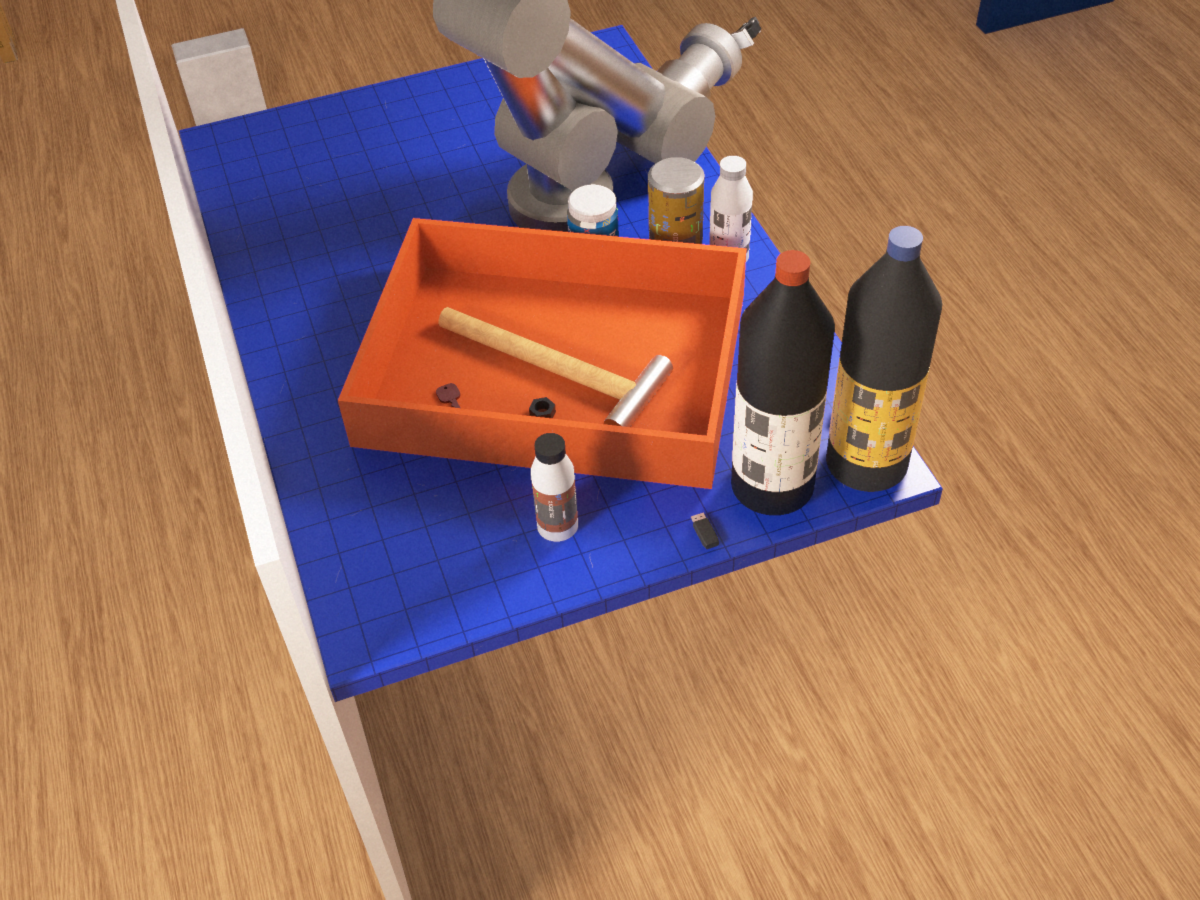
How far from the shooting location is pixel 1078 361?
265.8cm

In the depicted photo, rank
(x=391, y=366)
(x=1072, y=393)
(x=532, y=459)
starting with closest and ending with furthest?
(x=532, y=459), (x=391, y=366), (x=1072, y=393)

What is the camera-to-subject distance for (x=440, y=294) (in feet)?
5.418

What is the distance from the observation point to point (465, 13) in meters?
1.455

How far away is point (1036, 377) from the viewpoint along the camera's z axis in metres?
2.634

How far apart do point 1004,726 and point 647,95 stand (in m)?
1.154

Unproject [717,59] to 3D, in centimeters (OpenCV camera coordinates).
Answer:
(15.3, -50.7, 177.1)

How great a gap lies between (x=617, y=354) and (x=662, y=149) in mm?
293

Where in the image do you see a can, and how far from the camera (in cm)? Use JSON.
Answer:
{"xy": [676, 201], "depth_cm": 158.8}

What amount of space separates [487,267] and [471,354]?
138 millimetres

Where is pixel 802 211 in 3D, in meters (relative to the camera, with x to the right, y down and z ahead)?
(0.442, -0.521, 2.980)

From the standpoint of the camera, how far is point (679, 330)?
159.6 centimetres

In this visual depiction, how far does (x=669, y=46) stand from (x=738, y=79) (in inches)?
8.70

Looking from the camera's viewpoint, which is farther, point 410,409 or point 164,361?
point 164,361

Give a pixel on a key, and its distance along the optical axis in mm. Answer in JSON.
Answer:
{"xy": [449, 394], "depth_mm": 1538}

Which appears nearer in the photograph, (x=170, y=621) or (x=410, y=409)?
(x=410, y=409)

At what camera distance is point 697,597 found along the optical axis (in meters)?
2.332

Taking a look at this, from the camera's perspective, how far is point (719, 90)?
129.20 inches

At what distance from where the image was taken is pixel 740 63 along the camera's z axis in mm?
1793
